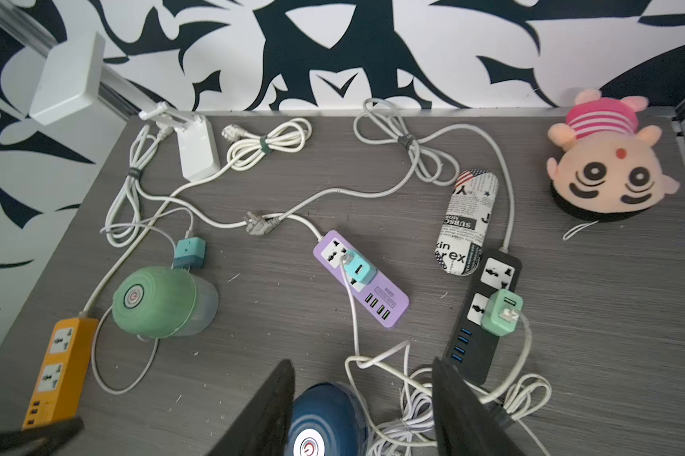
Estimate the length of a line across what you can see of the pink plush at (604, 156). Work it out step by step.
True size ≈ 18.7 cm
Edge pixels: (583, 91), (625, 218)
Size in pixels = √((625 − 583)² + (218 − 91)²) = 134 px
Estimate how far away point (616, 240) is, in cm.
36.8
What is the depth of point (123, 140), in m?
0.635
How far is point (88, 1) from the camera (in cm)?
46.2
